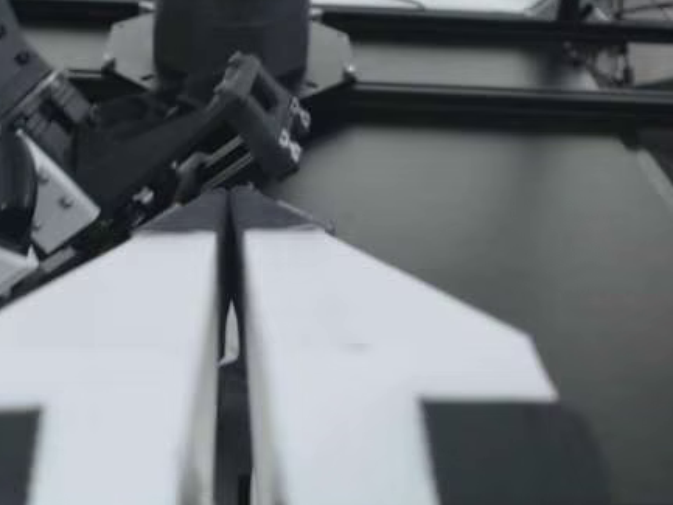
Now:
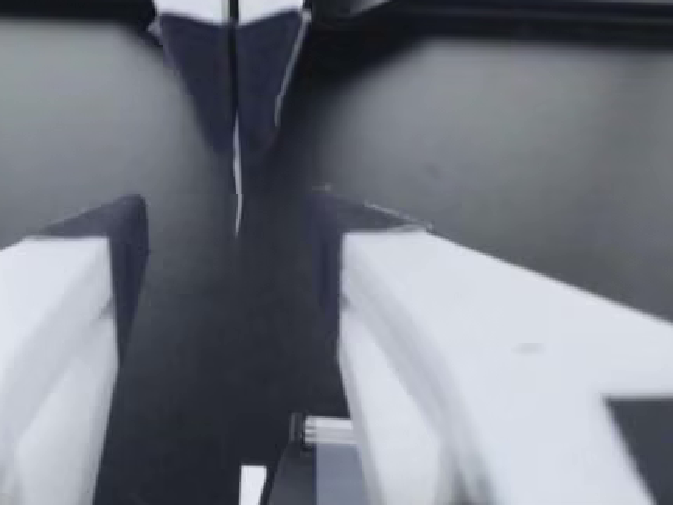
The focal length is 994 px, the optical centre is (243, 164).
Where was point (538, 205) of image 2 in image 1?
[432, 240]
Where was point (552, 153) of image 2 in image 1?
[444, 204]
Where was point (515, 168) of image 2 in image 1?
[414, 215]
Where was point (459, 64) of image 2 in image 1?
[373, 143]
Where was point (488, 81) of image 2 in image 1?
[396, 155]
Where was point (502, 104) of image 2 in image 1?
[406, 171]
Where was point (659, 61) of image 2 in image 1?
[530, 139]
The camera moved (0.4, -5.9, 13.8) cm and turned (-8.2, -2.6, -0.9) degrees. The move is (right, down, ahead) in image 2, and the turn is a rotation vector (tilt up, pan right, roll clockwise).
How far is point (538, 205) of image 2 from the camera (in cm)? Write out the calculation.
Same point in image 1: (432, 240)
Lens distortion: small
Without the rotation = (432, 240) rotated by (8.2, 2.6, 0.9) degrees = (479, 101)
Disparity in y = 101 - 205 = -104 px
Pixels from centre = 101 - 164 = -63 px
Depth = (focal length * move down - pixels from centre * move ahead) / disparity = (994 * (-5.9) - (-63) * 13.8) / (-104) = (-5864.6 - (-869.4)) / (-104) = -4995.2 / (-104) = 48.0 cm
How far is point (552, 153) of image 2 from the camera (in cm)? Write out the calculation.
Same point in image 1: (444, 204)
Lens distortion: small
Without the rotation = (444, 204) rotated by (8.2, 2.6, 0.9) degrees = (493, 65)
Disparity in y = 65 - 153 = -88 px
Pixels from centre = 65 - 164 = -99 px
Depth = (focal length * move down - pixels from centre * move ahead) / disparity = (994 * (-5.9) - (-99) * 13.8) / (-88) = (-5864.6 - (-1366.2)) / (-88) = -4498.4 / (-88) = 51.1 cm
